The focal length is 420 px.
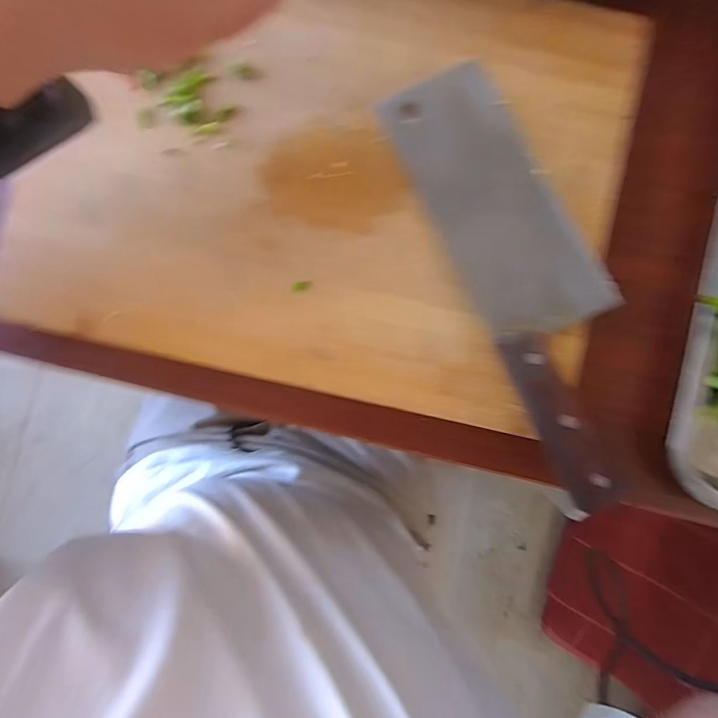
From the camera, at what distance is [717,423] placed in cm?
31.3

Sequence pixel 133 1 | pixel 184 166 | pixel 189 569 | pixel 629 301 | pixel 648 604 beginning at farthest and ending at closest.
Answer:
pixel 648 604 → pixel 629 301 → pixel 184 166 → pixel 189 569 → pixel 133 1

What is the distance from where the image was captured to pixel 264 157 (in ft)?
0.93

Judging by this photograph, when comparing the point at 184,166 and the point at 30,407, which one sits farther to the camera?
the point at 30,407

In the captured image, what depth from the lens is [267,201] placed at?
0.28 m

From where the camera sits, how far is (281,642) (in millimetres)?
225

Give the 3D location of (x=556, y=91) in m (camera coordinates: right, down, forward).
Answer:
(0.130, -0.180, 0.292)

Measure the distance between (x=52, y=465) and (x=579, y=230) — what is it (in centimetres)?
125.8

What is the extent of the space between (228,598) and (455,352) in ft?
0.67

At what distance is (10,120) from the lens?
186 millimetres

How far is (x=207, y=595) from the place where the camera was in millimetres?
234

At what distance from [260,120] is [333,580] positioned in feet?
1.06

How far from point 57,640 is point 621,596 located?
1.18 meters

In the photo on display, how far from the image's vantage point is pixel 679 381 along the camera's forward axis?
304 millimetres

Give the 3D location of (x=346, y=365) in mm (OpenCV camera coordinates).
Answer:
(-10, 4, 281)

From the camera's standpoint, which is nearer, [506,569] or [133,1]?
[133,1]

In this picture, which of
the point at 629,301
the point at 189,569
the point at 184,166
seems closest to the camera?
the point at 189,569

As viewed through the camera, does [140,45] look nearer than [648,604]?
Yes

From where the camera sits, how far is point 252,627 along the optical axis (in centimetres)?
22.6

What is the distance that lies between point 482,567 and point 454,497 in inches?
22.95

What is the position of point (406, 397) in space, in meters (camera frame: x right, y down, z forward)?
(0.030, 0.026, 0.284)

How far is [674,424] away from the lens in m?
0.30

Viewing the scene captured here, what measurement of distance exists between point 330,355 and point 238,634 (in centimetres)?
16.6
